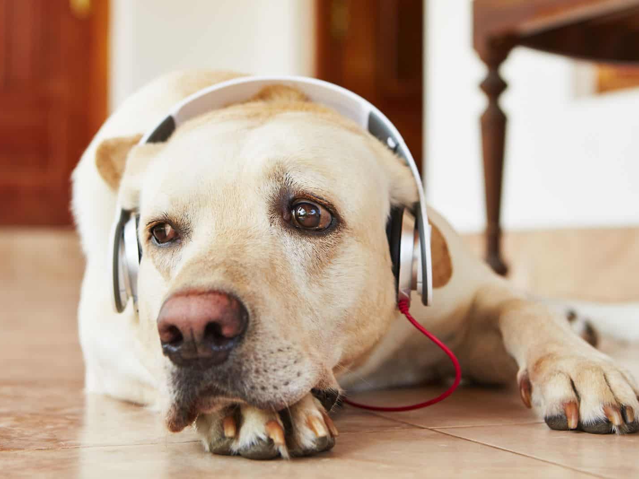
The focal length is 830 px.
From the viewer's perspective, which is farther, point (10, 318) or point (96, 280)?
point (10, 318)

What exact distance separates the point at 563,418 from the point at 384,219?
0.46 metres

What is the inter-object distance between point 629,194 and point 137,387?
9.84 feet

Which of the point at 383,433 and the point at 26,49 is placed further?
the point at 26,49

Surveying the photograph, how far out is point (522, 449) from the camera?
1.14 m

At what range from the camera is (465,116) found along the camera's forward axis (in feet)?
17.5

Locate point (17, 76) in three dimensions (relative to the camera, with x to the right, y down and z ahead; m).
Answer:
(-2.89, -1.55, 8.00)

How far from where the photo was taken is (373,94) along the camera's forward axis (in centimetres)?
738

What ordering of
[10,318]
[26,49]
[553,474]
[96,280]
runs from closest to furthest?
[553,474], [96,280], [10,318], [26,49]

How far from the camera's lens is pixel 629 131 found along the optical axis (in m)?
3.99

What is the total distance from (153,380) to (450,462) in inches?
27.7

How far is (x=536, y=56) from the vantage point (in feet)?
15.4

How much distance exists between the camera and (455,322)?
5.93 ft

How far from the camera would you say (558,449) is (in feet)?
3.71

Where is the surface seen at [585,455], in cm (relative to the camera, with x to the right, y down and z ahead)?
(35, 28, 108)

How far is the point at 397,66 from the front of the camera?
7446 millimetres

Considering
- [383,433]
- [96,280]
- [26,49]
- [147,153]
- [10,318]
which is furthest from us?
[26,49]

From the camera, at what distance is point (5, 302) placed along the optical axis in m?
4.91

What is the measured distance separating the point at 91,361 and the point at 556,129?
334 cm

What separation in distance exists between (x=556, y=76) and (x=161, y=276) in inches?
143

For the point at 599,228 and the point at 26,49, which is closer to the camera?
the point at 599,228

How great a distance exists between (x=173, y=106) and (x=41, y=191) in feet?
22.1

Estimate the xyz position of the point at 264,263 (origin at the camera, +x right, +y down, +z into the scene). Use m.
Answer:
(-0.08, 0.03, 1.21)
